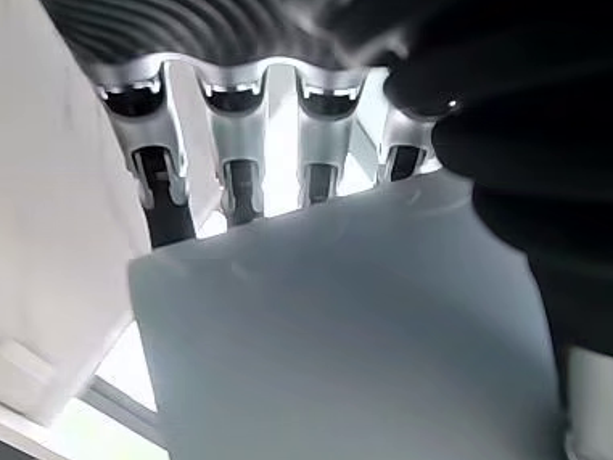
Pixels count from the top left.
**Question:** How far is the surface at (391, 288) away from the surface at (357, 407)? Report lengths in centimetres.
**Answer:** 2.5 cm

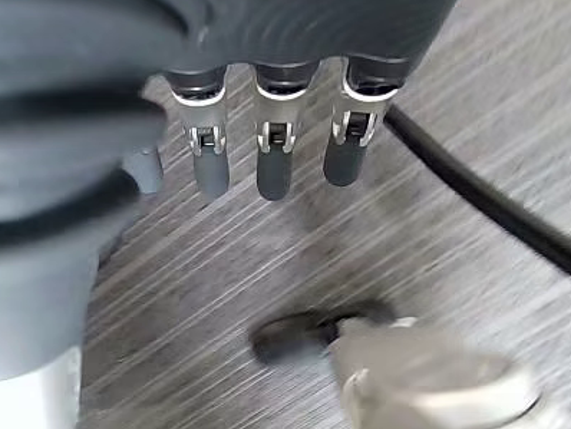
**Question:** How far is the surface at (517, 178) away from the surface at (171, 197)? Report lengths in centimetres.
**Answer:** 42.4 cm

